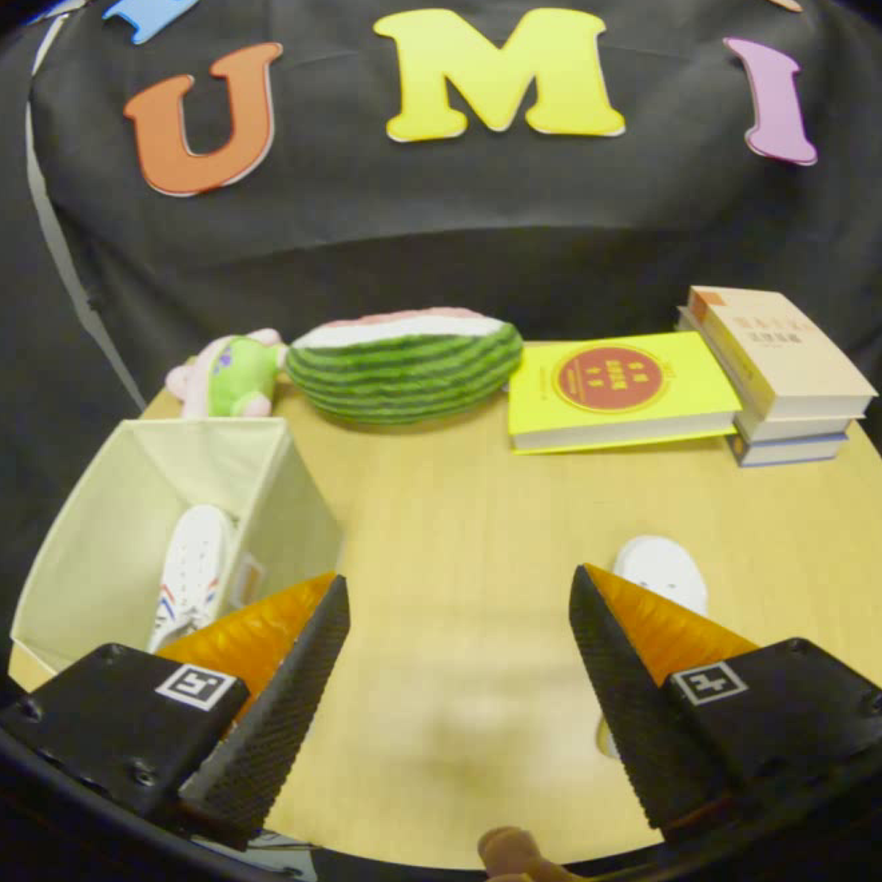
Which side of the watermelon-slice toy is the midpoint between the watermelon-slice toy and the yellow book, right or left?
A. left
B. right
Answer: B
From the camera's view, is it untrue that the watermelon-slice toy is not to the left of the yellow book?
A. yes
B. no
Answer: A
